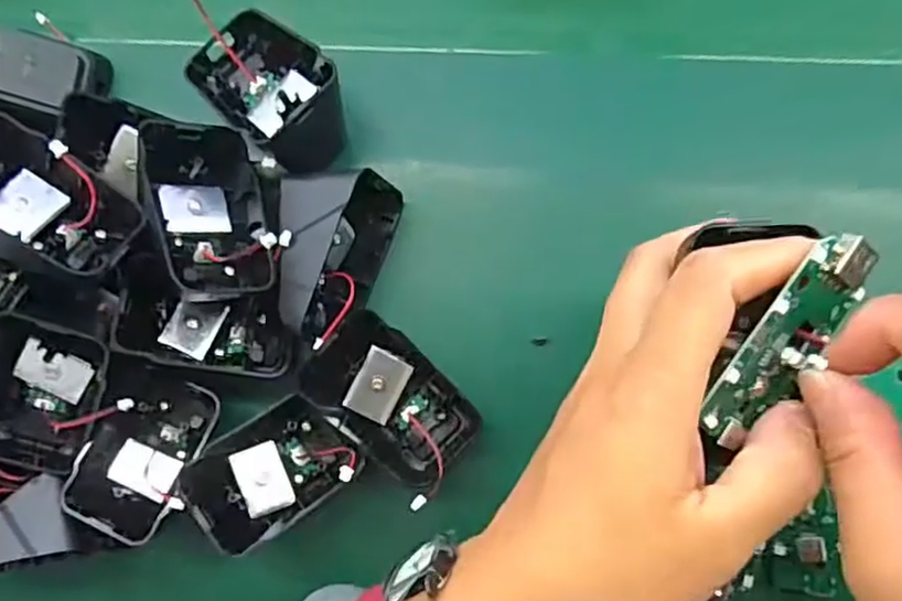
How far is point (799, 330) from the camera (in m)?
0.19
